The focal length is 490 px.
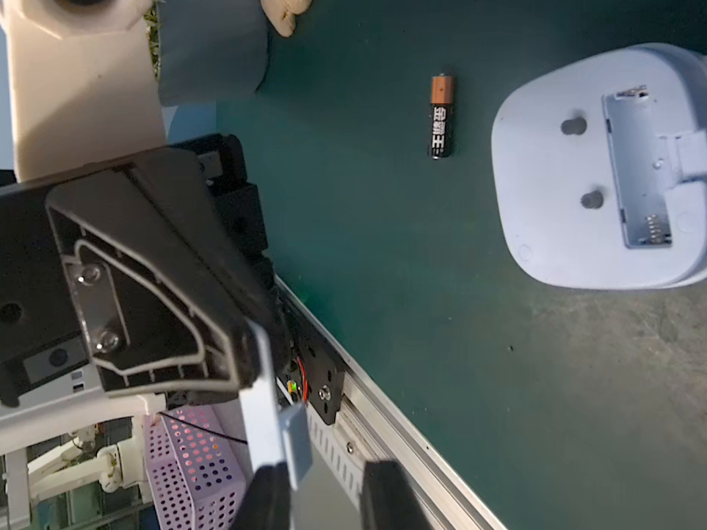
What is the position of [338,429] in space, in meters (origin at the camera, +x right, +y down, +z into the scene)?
(-0.017, 0.143, 0.485)

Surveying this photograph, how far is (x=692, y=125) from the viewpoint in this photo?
0.590ft

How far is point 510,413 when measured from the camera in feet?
1.03

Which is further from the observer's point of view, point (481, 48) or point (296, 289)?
point (296, 289)

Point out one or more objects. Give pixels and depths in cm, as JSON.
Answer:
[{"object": "pale flat battery cover", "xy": [269, 410], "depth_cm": 11.6}, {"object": "pale blue alarm", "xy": [573, 167], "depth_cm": 21.3}]

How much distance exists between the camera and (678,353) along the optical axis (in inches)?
9.14

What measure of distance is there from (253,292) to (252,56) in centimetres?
43.2

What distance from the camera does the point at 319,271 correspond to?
471 mm

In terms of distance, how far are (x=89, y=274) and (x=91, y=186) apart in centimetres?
2.3

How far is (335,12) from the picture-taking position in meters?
0.39

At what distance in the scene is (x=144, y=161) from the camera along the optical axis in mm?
145

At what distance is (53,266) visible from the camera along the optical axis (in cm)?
14.6

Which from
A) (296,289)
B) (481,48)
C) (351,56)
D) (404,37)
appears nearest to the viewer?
(481,48)

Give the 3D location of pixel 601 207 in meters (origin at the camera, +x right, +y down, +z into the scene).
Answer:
(0.098, -0.023, 0.206)

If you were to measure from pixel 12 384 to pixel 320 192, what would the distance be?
325 millimetres

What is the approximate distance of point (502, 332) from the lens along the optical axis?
0.31 metres

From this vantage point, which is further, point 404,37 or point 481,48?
point 404,37

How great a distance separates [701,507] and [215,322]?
0.771 feet
